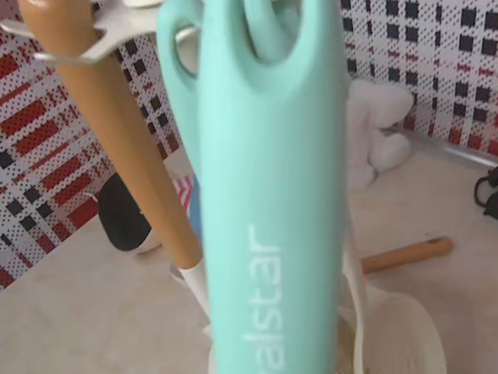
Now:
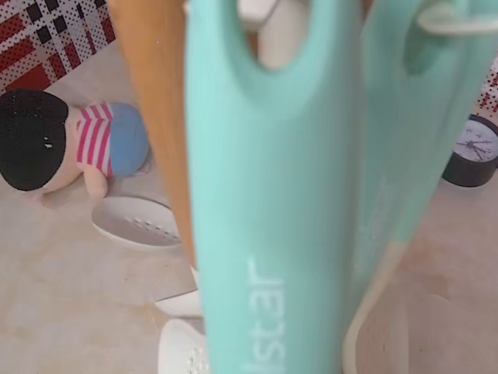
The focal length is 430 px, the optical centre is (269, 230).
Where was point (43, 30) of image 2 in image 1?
[150, 125]
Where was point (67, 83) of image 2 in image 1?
[166, 163]
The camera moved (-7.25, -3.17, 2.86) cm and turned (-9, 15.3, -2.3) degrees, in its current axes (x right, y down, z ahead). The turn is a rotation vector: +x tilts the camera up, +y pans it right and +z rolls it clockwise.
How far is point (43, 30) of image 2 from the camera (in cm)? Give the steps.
Match in image 1: (150, 125)
Lens distortion: small, but non-square pixels can throw off triangulation
Depth by eye ≈ 65.0 cm
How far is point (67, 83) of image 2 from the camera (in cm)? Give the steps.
Match in image 1: (166, 163)
Lens distortion: small, but non-square pixels can throw off triangulation
Depth by eye ≈ 64.7 cm
